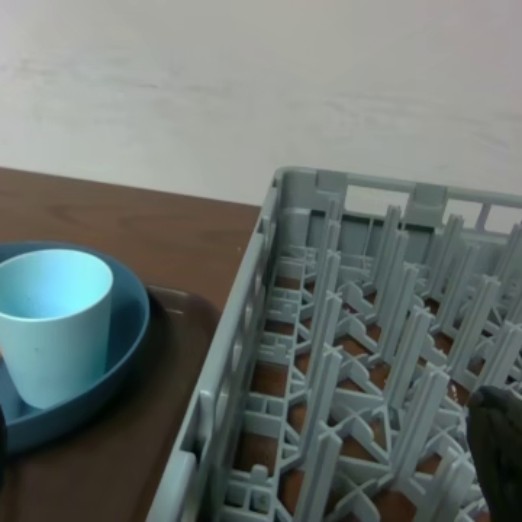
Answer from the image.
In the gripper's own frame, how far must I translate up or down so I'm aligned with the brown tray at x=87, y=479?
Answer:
down by 15.4 centimetres
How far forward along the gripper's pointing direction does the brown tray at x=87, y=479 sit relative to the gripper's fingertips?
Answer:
11.9 centimetres
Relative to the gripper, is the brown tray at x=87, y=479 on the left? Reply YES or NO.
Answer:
YES
